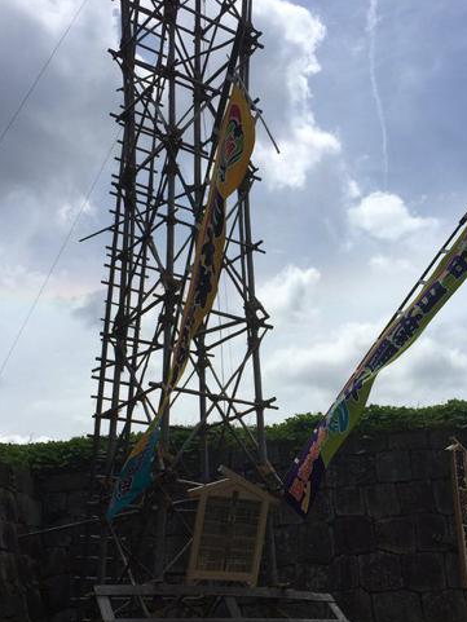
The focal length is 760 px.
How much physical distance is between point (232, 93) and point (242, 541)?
482 centimetres

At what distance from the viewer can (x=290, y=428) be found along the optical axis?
12.7 meters

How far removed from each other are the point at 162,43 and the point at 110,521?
6781 mm

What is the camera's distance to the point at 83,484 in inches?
499

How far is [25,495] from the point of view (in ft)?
40.9

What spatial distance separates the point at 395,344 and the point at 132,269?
14.3 ft

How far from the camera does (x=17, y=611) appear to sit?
11.1 meters

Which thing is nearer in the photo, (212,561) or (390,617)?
(212,561)

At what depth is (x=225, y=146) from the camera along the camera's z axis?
820 centimetres

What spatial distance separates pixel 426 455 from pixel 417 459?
16 centimetres

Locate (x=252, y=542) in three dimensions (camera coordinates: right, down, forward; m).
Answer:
(0.21, 2.51, 8.01)

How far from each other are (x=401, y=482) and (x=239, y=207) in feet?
16.2

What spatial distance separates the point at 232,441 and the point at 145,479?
5105 millimetres

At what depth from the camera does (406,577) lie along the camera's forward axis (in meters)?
10.9

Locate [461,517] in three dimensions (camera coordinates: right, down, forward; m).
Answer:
(2.59, 2.36, 8.31)

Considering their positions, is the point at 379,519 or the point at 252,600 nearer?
the point at 252,600

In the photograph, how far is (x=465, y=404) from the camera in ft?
39.8

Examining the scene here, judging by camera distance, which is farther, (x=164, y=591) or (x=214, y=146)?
(x=214, y=146)

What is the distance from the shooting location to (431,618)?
10.5 m

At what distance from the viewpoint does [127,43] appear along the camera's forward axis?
1115 cm

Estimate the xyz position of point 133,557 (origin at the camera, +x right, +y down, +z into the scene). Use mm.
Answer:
(-1157, 2865, 8622)
